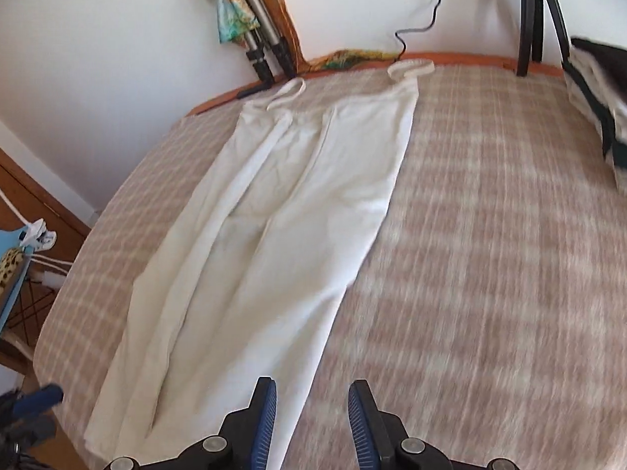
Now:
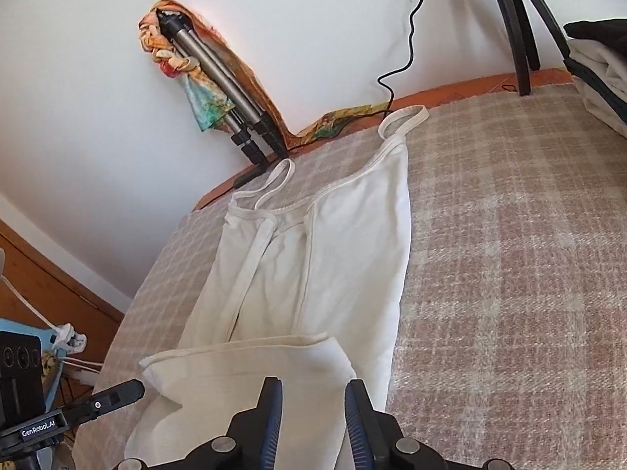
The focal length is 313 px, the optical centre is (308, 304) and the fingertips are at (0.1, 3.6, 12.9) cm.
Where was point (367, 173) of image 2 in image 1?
[382, 97]
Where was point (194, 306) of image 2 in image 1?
[197, 185]
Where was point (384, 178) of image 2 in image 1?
[395, 103]
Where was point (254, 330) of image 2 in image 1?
[269, 197]
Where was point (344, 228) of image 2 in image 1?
[354, 129]
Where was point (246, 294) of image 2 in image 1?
[258, 171]
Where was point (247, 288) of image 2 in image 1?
[259, 167]
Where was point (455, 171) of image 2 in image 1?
[451, 114]
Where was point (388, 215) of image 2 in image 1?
[392, 126]
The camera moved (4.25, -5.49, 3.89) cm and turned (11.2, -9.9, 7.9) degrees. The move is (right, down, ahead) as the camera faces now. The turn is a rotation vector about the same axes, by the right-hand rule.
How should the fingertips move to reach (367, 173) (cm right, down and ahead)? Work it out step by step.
Match in image 1: (382, 97)
Lens distortion: noticeable, but triangulation still works here
With the camera's turn undone = (382, 97) rotated by (-11.2, 9.9, -7.9) degrees = (407, 158)
Shift in x = 407 - 367 = 40 px
Pixels from centre = 407 - 308 = 99 px
Depth = (focal length * move right - pixels from centre * move ahead) / shift = (313 * 4.25 - 99 * 3.89) / 40 = (1330.25 - 385.11) / 40 = 945.14 / 40 = 23.6 cm
Right of the camera ~ 4.8 cm
Down from the camera ~ -10.8 cm
Offset = (right, down, depth) - fingertips = (4.8, -10.8, 23.6) - (0.1, 3.6, 12.9) = (4.7, -14.4, 10.7) cm
Would closing now pinch that exact spot? no
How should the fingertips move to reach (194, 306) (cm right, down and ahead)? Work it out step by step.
Match in image 1: (197, 185)
Lens distortion: too large to triangulate
Depth ~ 31.2 cm
Right of the camera ~ -11.9 cm
Down from the camera ~ 0.1 cm
Offset = (right, down, depth) - fingertips = (-11.9, 0.1, 31.2) - (0.1, 3.6, 12.9) = (-12.0, -3.5, 18.3) cm
Would closing now pinch that exact spot? no
